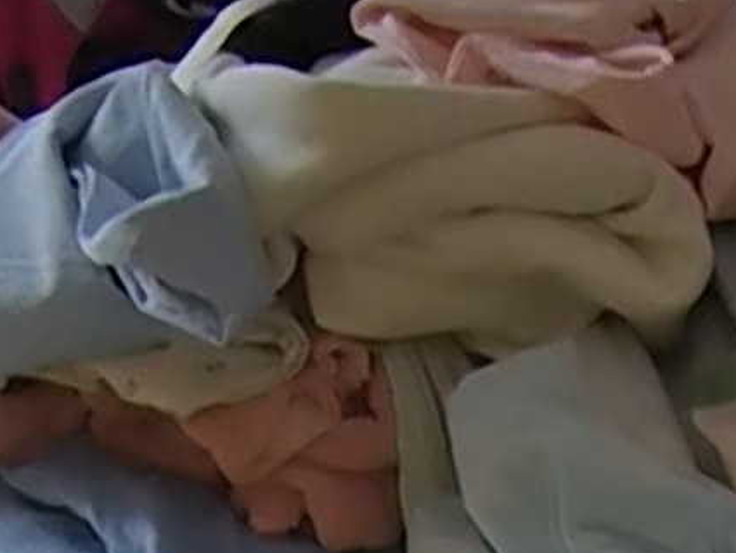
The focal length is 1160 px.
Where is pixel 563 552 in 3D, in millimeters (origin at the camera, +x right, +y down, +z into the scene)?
(74, 105, 437)

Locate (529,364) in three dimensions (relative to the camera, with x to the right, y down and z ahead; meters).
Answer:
(0.068, 0.037, 0.486)

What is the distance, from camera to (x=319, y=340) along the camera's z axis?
0.543m

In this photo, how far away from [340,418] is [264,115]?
14.9cm

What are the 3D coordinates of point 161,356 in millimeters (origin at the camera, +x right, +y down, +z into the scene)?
(-96, 37, 541)

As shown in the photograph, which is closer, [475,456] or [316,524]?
[475,456]

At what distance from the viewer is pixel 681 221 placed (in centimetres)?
51.0

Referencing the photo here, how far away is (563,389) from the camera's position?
18.91 inches

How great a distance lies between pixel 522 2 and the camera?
551 mm

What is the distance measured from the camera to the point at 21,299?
1.684 feet

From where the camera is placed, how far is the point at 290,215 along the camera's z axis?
49.8 centimetres

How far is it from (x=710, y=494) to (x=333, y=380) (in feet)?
0.596

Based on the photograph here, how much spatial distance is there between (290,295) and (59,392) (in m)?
0.145

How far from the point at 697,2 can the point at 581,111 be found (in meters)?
0.118

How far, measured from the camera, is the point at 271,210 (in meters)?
0.492

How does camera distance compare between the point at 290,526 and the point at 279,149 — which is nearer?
the point at 279,149

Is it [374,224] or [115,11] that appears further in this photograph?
[115,11]

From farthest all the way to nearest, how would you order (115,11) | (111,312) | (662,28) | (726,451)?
1. (115,11)
2. (662,28)
3. (111,312)
4. (726,451)

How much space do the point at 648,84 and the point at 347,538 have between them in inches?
9.97

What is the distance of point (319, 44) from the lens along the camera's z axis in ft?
1.946

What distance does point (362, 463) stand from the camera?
553 mm

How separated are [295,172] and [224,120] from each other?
55 millimetres

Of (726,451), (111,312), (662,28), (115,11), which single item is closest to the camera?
(726,451)
